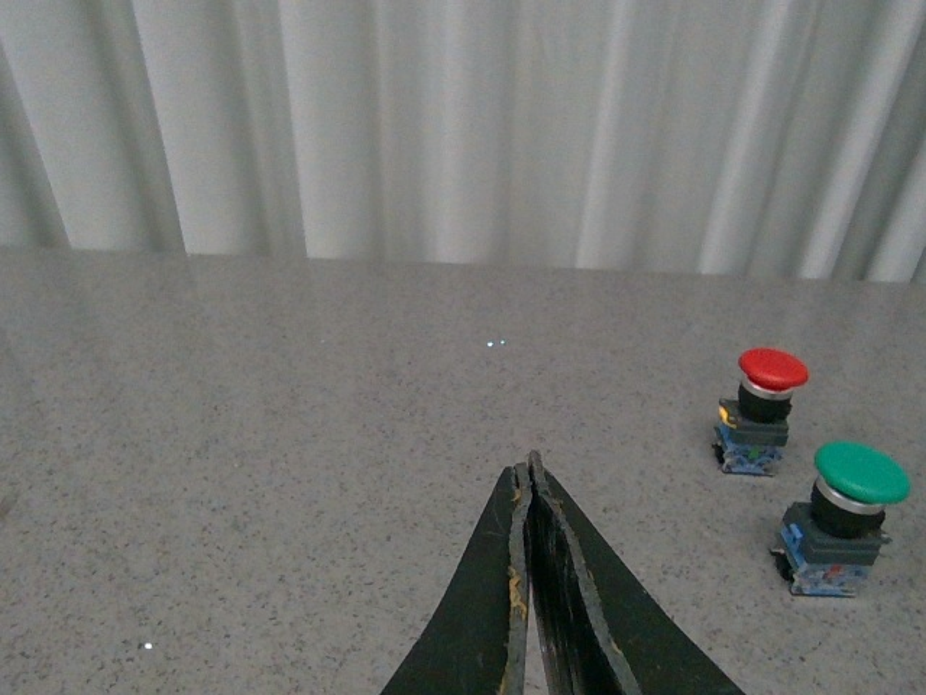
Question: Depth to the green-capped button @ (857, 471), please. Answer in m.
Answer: 0.260m

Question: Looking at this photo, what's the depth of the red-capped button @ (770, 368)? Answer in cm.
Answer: 33.5cm

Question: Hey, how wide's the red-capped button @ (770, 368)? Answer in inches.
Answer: 1.5in

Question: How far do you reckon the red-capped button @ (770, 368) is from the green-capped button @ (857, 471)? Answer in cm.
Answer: 8.7cm

